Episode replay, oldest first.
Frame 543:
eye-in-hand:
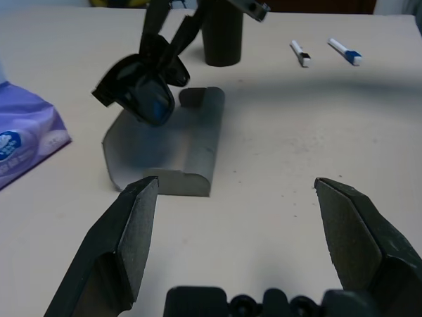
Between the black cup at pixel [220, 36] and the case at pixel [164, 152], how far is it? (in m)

about 0.228m

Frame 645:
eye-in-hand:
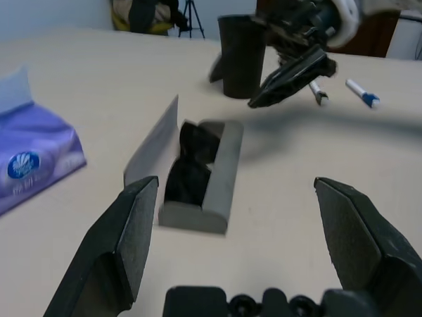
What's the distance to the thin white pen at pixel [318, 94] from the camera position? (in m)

about 0.430m

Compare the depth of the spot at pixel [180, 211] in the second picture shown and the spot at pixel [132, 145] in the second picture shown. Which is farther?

the spot at pixel [132, 145] in the second picture shown

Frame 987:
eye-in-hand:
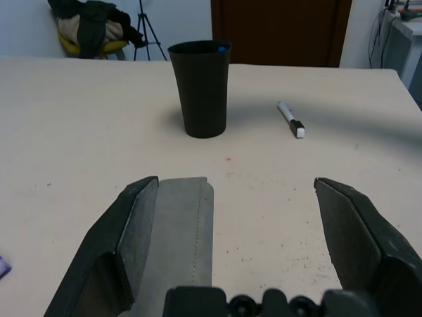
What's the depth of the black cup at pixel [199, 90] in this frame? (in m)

about 0.337m

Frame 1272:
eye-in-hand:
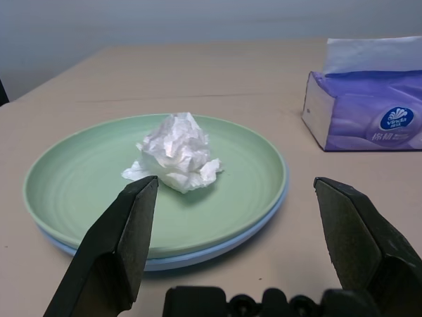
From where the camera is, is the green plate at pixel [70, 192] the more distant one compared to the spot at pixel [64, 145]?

nope

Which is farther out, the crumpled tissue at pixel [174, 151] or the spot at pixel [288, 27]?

the spot at pixel [288, 27]

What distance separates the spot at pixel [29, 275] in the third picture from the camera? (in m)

about 0.218m

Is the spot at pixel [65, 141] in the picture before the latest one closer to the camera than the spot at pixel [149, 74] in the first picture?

nope

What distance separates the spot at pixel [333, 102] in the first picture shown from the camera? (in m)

about 0.327m

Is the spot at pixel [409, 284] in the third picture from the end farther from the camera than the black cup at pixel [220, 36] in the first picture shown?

nope

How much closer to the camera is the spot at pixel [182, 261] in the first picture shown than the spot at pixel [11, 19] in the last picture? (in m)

1.135m

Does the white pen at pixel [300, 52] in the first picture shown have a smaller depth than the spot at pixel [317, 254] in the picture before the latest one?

nope

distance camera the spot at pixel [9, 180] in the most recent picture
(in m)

about 0.254m

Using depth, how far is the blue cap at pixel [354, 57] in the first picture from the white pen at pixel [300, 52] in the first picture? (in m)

about 0.081m

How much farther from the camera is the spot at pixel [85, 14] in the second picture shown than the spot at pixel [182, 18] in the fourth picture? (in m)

0.263m

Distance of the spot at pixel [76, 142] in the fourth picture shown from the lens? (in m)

about 0.246m

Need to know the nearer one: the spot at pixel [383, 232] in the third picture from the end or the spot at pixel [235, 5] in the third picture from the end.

the spot at pixel [383, 232] in the third picture from the end

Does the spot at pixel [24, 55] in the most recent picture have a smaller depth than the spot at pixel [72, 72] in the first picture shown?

nope

